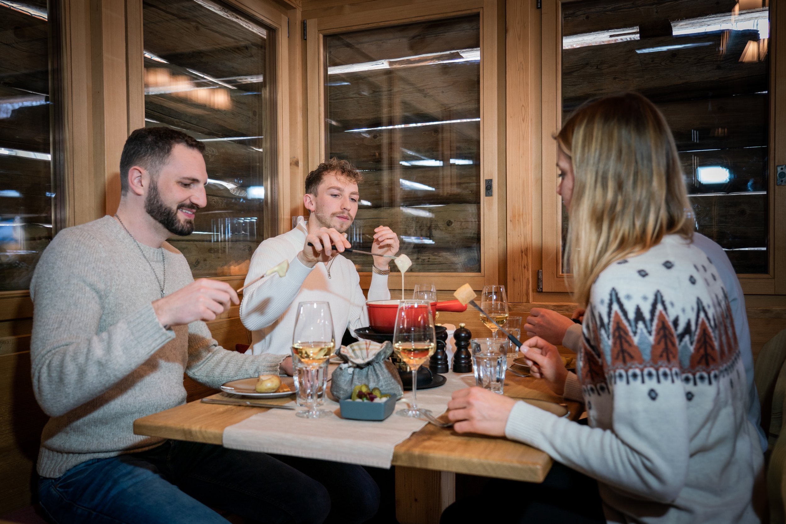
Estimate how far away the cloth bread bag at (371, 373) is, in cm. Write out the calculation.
Opposite edges: (330, 387), (402, 387)
Physical size ≈ 16.8 cm
Size in the image = 402 - 330 = 72 px
Focal length ≈ 580 px
Distance = focal length × physical size / size in the image = 580 × 16.8 / 72 = 135.3 cm
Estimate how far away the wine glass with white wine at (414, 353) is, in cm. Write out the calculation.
Opposite edges: (414, 299), (414, 417)
Physical size ≈ 25.7 cm
Size in the image = 417 - 299 = 118 px
Distance = focal length × physical size / size in the image = 580 × 25.7 / 118 = 126.3 cm
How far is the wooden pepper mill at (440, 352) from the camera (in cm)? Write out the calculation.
Opposite edges: (438, 325), (438, 373)
Physical size ≈ 14.5 cm
Size in the image = 373 - 325 = 48 px
Distance = focal length × physical size / size in the image = 580 × 14.5 / 48 = 175.2 cm
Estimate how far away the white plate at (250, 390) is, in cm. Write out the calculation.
Opposite edges: (221, 389), (294, 386)
Physical size ≈ 18.6 cm
Size in the image = √((294 - 221)² + (389 - 386)²) = 73 px
Distance = focal length × physical size / size in the image = 580 × 18.6 / 73 = 147.8 cm
